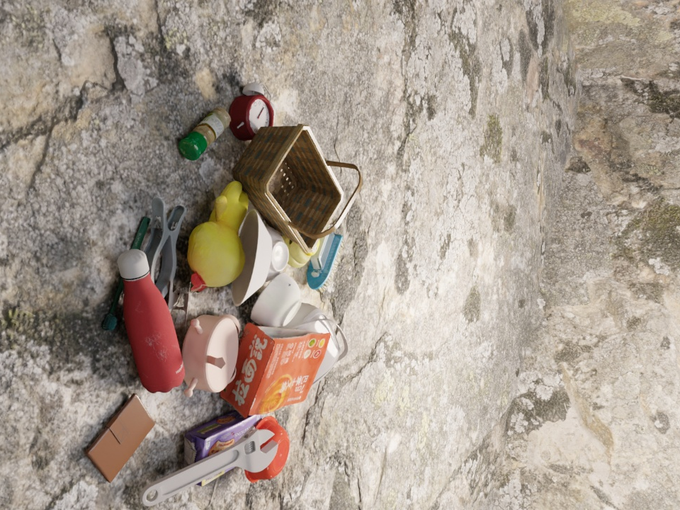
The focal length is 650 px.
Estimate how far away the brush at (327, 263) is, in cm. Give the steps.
Edge pixels: (341, 232), (310, 287)
Physical size across the line of sight ≈ 13.7 cm
Size in the image = √((341 - 310)² + (287 - 232)²) = 63 px
Distance from the camera = focal length × physical size / size in the image = 650 × 13.7 / 63 = 141.3 cm
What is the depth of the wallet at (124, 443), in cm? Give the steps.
Edge pixels: (144, 407), (96, 468)
Physical size across the line of sight ≈ 12.3 cm
Size in the image = √((144 - 96)² + (468 - 407)²) = 78 px
Distance from the camera = focal length × physical size / size in the image = 650 × 12.3 / 78 = 102.5 cm
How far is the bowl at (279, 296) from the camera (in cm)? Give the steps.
Edge pixels: (291, 277), (259, 325)
Physical size across the line of sight ≈ 11.2 cm
Size in the image = √((291 - 259)² + (325 - 277)²) = 58 px
Distance from the camera = focal length × physical size / size in the image = 650 × 11.2 / 58 = 125.5 cm
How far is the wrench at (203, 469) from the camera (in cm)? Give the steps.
Edge pixels: (146, 506), (274, 441)
Physical size across the line of sight ≈ 24.9 cm
Size in the image = √((274 - 146)² + (506 - 441)²) = 144 px
Distance from the camera = focal length × physical size / size in the image = 650 × 24.9 / 144 = 112.4 cm
